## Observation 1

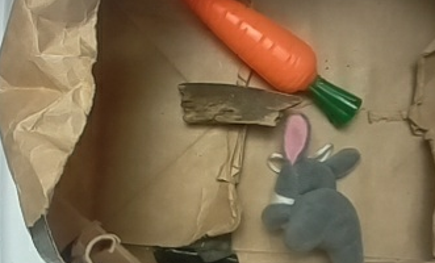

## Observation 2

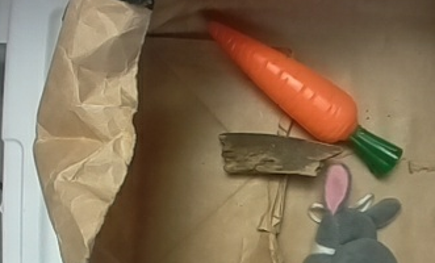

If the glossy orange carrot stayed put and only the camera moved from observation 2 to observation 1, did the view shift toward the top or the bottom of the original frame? the bottom
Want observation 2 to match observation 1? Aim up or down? down
